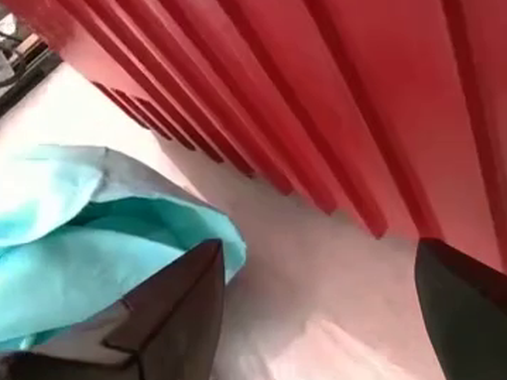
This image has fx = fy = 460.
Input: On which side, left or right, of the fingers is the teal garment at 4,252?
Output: left
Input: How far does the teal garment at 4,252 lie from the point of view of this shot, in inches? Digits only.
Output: 7.6
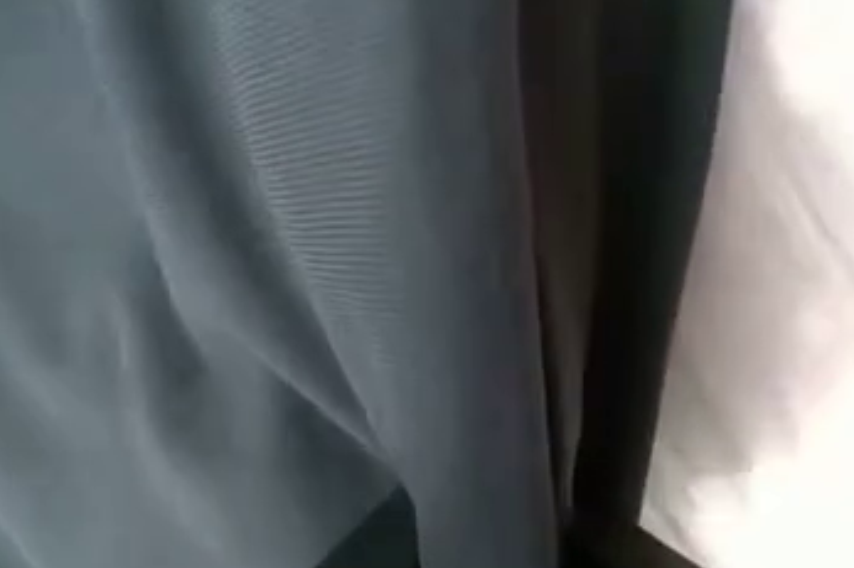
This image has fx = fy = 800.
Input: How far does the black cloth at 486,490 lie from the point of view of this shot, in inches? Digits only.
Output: 3.4
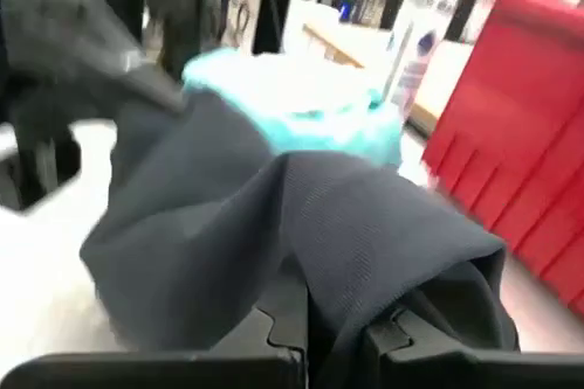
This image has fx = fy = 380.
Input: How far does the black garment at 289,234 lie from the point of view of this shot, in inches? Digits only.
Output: 3.8
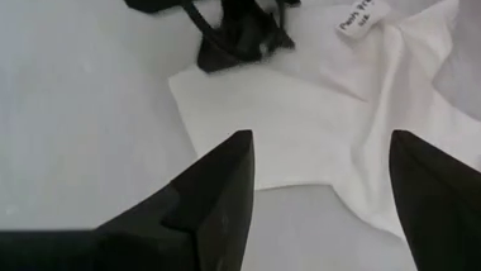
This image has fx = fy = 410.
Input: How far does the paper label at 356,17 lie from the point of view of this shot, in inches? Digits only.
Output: 17.2
